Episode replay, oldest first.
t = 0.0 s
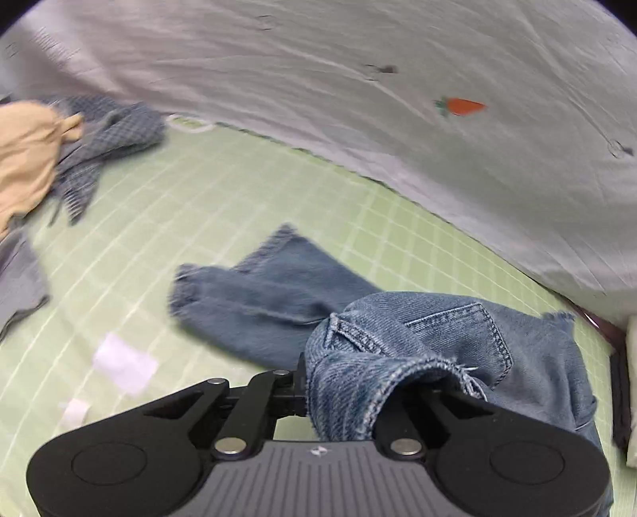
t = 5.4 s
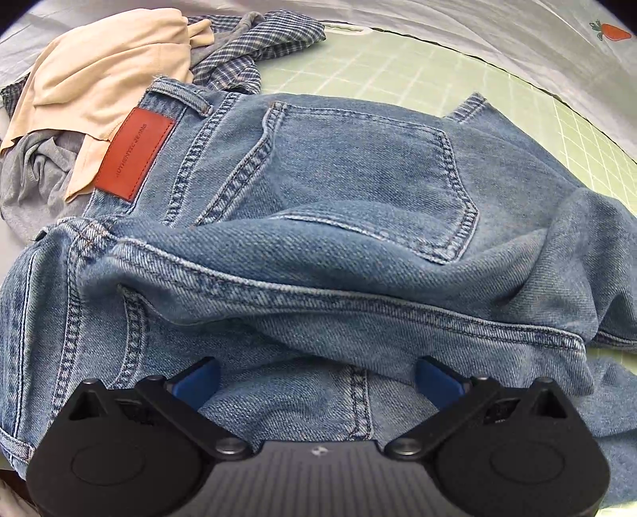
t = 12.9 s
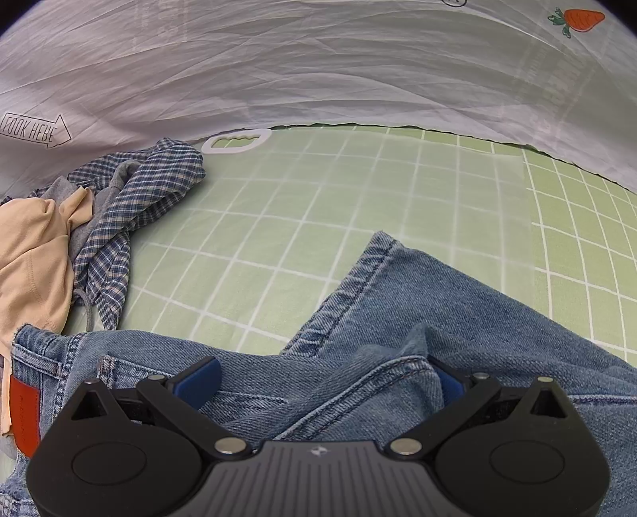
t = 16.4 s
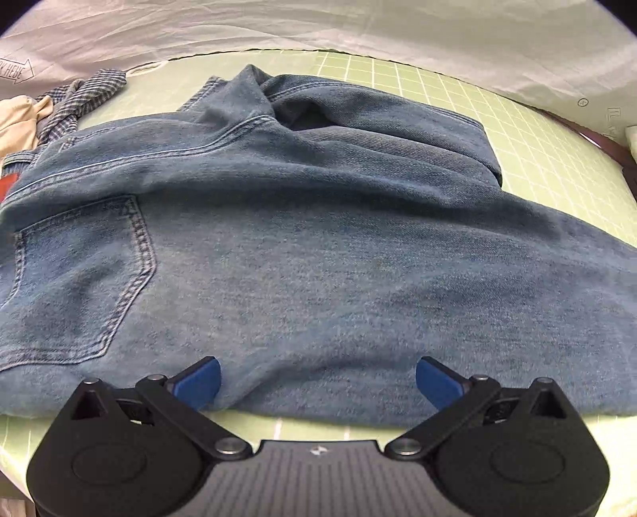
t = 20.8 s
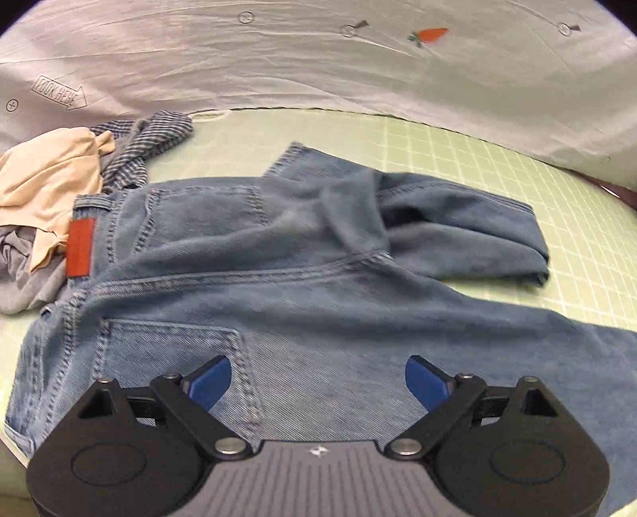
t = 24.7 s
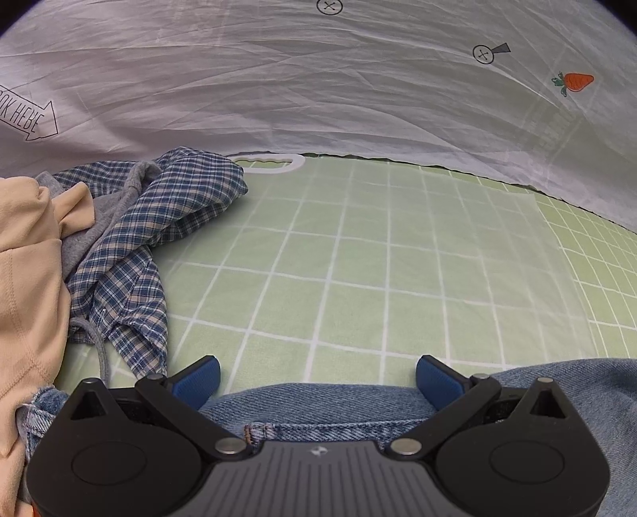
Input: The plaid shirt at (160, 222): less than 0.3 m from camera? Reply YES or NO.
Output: YES
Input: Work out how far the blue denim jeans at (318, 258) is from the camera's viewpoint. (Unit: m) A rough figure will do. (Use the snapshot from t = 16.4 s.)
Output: 0.20 m
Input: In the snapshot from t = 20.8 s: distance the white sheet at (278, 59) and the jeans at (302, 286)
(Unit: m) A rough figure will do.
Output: 0.49 m
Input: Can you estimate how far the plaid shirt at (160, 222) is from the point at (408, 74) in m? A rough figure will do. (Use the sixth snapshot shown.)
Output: 0.32 m
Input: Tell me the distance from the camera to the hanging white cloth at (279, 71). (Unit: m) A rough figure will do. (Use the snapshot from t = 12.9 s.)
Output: 0.29 m
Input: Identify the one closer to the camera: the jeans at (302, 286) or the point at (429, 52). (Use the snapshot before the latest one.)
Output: the jeans at (302, 286)
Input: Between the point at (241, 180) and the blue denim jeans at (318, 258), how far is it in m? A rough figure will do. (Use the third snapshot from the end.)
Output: 0.07 m
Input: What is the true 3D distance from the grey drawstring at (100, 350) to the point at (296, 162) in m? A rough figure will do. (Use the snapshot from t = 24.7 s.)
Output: 0.27 m
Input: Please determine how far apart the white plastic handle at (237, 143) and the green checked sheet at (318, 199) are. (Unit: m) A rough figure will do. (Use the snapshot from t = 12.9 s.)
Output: 0.17 m
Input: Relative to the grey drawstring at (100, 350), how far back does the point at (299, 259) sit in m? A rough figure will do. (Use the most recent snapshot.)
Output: 0.06 m
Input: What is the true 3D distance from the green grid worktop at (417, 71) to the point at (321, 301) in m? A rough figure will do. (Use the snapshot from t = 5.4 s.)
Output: 0.32 m
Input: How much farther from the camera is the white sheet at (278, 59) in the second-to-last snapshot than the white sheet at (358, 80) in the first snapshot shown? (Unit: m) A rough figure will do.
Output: 0.06 m
